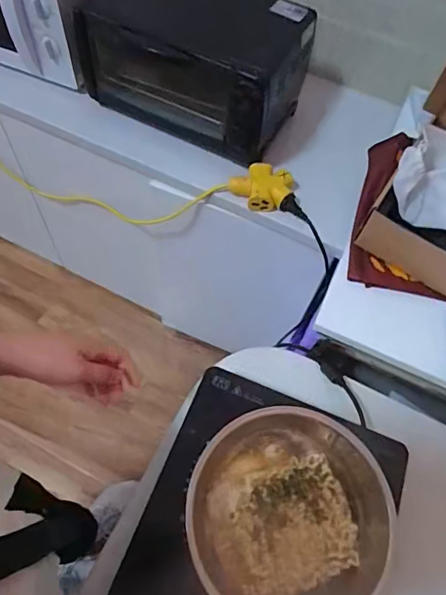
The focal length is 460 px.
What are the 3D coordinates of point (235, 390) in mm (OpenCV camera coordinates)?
(17, 121, 604)

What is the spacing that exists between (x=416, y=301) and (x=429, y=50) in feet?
1.77

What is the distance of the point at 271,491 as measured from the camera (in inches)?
20.09

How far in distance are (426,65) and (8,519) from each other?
3.348ft

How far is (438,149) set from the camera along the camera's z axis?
701 millimetres

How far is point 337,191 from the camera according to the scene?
3.494 ft

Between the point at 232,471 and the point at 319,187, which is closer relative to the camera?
the point at 232,471

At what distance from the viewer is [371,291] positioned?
26.58 inches

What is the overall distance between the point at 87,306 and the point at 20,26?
2.756 feet

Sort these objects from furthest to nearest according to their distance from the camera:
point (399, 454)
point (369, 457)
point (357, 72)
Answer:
point (357, 72) > point (399, 454) > point (369, 457)

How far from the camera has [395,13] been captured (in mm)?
836

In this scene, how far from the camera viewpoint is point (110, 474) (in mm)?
1216

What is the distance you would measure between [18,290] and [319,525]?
4.137 ft

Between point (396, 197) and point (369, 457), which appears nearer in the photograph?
point (369, 457)

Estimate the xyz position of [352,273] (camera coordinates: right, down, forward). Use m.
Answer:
(0.193, -0.038, 0.683)

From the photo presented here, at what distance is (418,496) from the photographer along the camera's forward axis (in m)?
0.62

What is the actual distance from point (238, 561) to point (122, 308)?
1064 mm

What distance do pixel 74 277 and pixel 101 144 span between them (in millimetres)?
703

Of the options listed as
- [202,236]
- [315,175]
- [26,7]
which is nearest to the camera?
[26,7]

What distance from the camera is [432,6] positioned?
80.5cm

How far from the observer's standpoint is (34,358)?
17.79 inches

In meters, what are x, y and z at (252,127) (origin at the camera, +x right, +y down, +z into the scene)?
(0.050, -0.290, 0.772)
